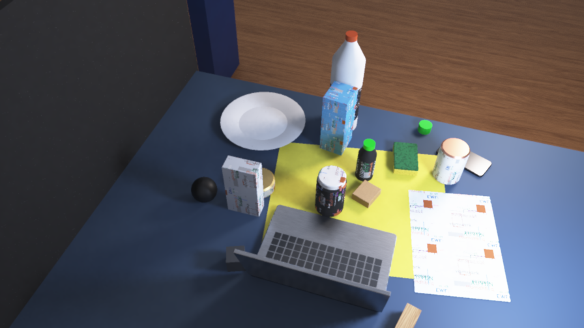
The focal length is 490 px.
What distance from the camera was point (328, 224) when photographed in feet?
3.99

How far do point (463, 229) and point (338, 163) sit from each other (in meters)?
0.37

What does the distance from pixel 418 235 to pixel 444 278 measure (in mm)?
125

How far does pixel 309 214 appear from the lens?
1.24 m

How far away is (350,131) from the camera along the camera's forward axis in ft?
4.57

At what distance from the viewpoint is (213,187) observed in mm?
1243

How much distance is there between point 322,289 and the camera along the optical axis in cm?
103.5

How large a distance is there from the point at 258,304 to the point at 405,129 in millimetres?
692

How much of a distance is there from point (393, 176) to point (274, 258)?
413 millimetres

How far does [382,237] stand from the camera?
119.1 centimetres

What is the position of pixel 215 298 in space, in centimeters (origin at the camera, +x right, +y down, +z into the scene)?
(-17.1, 30.0, 109.8)

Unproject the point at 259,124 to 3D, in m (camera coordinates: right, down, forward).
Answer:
(-0.098, -0.117, 1.464)

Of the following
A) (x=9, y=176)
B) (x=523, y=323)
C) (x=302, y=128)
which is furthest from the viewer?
(x=302, y=128)

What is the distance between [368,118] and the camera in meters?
1.49

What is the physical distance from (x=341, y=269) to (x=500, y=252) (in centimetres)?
38.8

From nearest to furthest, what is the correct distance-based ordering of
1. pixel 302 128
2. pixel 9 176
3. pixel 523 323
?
pixel 9 176
pixel 523 323
pixel 302 128

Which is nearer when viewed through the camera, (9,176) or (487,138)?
(9,176)

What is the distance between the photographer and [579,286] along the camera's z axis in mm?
1122

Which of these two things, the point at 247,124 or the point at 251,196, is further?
the point at 247,124

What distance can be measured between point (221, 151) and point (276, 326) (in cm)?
53.9

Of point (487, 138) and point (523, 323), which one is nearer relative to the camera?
point (523, 323)

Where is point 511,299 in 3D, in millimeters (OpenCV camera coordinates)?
(492, 302, 1100)

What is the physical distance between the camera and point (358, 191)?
1274 millimetres
